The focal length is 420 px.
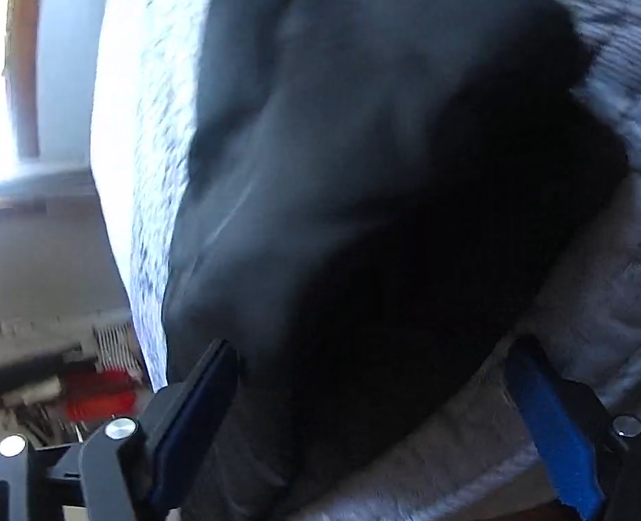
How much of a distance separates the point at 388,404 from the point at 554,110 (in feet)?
0.40

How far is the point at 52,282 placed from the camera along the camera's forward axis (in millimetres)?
2445

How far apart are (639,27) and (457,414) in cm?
13.3

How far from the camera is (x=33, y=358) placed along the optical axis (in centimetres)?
187.6

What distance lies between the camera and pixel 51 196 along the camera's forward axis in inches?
83.02

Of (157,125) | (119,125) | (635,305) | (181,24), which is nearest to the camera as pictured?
(635,305)

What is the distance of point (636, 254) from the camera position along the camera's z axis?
0.08 m

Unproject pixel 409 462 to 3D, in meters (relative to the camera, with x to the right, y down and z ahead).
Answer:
(0.037, 0.089, 0.166)

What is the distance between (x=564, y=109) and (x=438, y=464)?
0.14 metres

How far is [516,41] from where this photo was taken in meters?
0.08

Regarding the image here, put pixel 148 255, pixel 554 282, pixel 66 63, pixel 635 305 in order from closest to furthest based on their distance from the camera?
pixel 635 305 < pixel 554 282 < pixel 148 255 < pixel 66 63

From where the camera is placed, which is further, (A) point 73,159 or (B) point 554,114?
(A) point 73,159

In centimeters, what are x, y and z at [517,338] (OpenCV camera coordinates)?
(5.5, 2.3, 10.8)

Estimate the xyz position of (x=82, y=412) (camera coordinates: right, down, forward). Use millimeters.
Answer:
(-1403, 893, 2047)

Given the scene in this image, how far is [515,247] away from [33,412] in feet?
8.46

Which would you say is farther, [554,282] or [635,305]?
[554,282]

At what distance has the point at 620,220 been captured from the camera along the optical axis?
3.12 inches

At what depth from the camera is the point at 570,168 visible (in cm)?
8.6

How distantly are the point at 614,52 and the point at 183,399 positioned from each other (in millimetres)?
128

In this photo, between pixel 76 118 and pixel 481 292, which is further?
pixel 76 118

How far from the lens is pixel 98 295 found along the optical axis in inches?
107.67

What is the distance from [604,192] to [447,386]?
0.278ft

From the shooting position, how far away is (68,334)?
251.0 cm
